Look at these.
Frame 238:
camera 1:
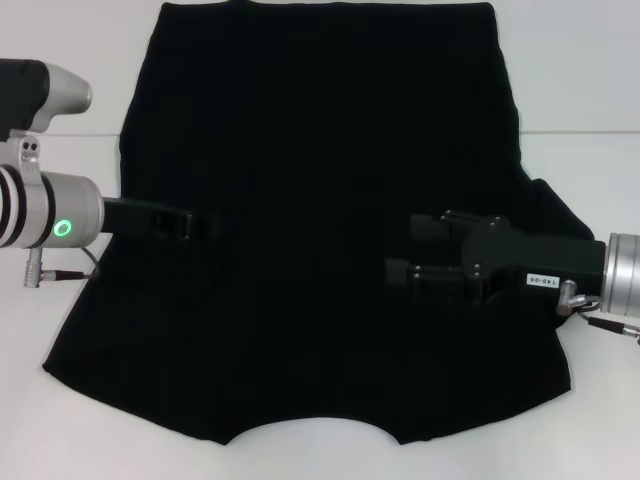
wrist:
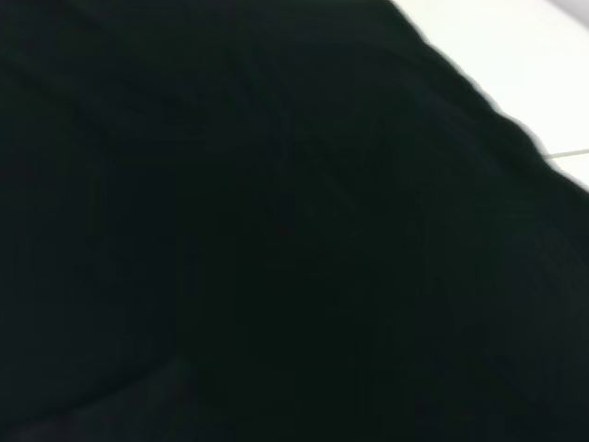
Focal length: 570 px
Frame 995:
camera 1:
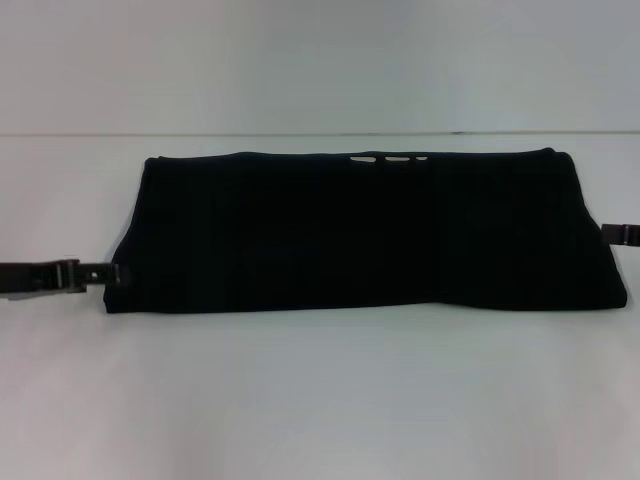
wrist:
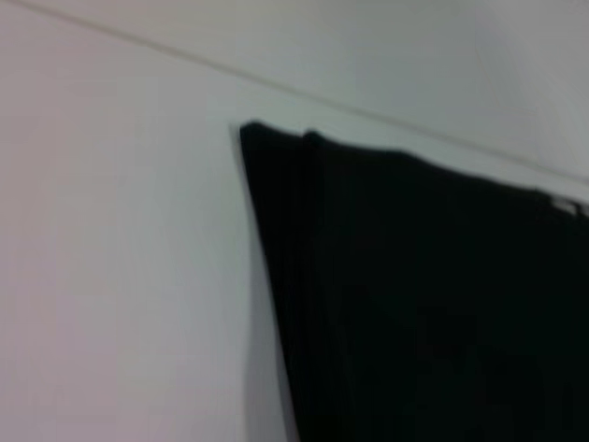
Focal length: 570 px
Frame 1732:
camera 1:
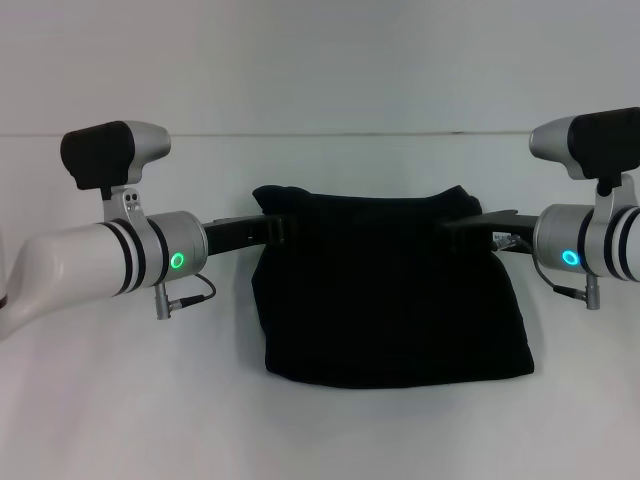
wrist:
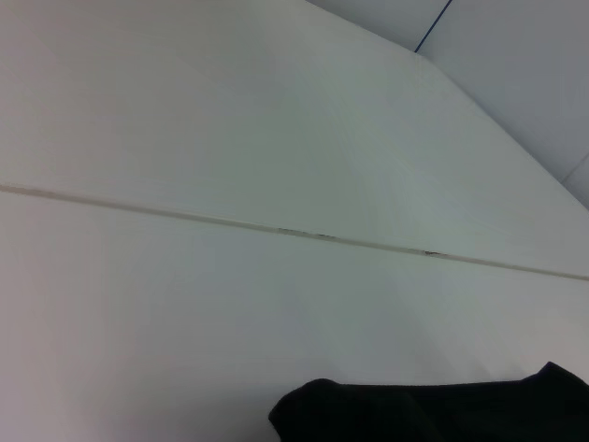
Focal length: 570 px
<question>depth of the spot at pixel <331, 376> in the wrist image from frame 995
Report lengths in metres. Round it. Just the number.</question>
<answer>0.24</answer>
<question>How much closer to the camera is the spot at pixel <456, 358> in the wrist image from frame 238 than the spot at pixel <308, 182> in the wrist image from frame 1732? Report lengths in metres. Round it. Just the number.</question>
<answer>0.10</answer>
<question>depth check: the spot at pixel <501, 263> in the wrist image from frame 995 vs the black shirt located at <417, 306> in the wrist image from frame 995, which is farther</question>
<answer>spot at pixel <501, 263> in the wrist image from frame 995</answer>
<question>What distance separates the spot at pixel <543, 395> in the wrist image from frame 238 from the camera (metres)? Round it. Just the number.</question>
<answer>0.32</answer>
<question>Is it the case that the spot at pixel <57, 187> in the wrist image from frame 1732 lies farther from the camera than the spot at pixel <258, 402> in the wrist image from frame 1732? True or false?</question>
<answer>True</answer>
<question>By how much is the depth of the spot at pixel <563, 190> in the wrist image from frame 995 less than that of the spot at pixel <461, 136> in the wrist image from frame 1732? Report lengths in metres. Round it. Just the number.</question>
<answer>0.25</answer>
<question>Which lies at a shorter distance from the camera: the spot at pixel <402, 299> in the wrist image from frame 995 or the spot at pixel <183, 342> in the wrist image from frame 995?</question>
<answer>spot at pixel <183, 342> in the wrist image from frame 995</answer>
